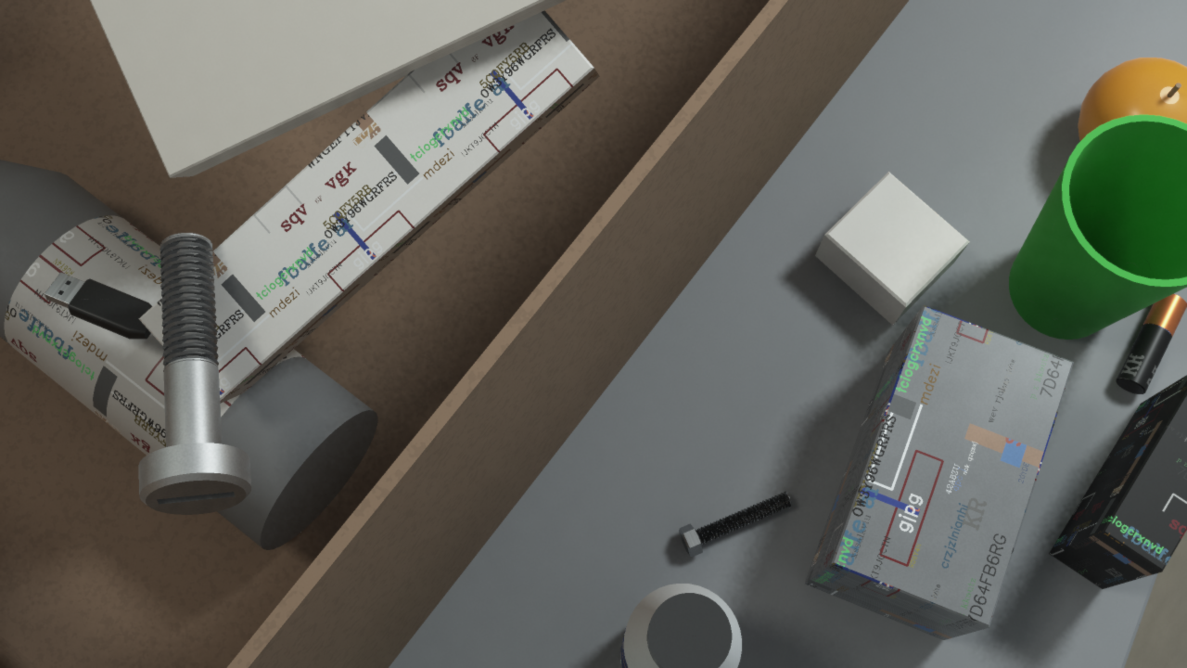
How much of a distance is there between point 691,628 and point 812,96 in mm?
270

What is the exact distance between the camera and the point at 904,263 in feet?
2.070

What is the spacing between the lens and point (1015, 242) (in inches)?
26.26

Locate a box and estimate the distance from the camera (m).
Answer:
(940, 476), 0.557 m

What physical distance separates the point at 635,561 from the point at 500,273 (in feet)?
0.506

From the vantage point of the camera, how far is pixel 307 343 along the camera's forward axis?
2.132ft

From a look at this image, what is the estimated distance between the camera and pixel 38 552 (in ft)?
2.040

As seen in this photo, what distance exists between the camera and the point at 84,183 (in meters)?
0.674

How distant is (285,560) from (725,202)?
10.22 inches

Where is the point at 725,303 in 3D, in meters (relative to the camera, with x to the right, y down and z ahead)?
(0.064, -0.015, 0.658)

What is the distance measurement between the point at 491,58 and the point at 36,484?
30.7cm

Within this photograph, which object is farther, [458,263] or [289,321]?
[458,263]

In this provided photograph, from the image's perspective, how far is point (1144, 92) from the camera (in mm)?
629

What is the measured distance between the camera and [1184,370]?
0.648 m

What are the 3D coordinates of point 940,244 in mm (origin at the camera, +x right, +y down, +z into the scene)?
(163, -42, 634)

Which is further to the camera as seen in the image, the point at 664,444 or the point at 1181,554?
the point at 1181,554

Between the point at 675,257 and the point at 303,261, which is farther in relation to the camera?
the point at 675,257

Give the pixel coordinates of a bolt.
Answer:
[191,393]

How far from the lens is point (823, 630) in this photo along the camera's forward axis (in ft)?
2.013
